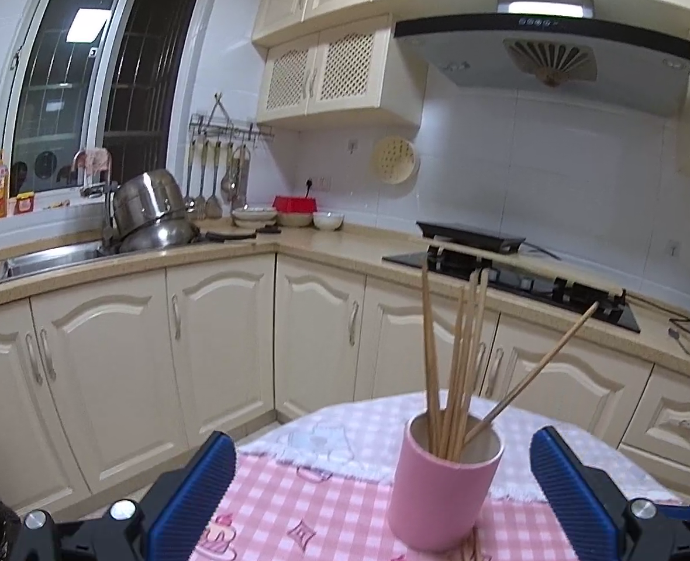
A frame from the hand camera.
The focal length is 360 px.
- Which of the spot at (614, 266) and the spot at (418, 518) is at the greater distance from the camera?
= spot at (614, 266)
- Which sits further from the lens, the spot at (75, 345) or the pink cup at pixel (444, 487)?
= spot at (75, 345)
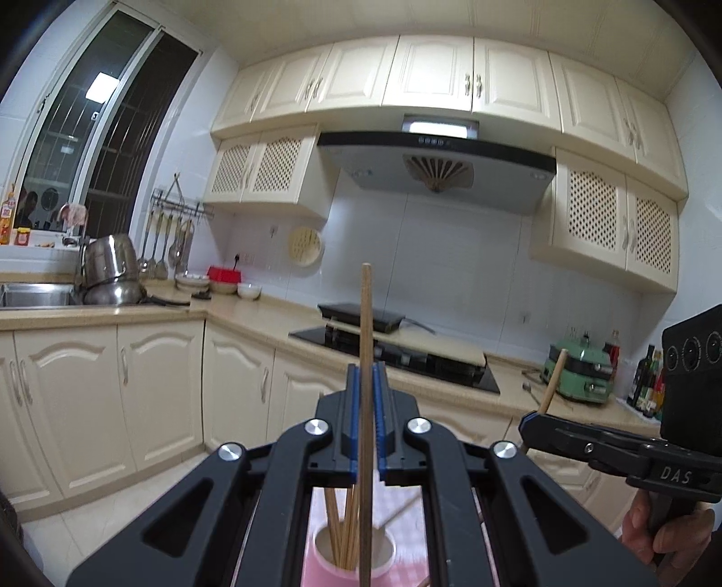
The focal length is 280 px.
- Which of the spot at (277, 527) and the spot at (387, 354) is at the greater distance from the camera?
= spot at (387, 354)
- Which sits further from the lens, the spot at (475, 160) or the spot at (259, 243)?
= spot at (259, 243)
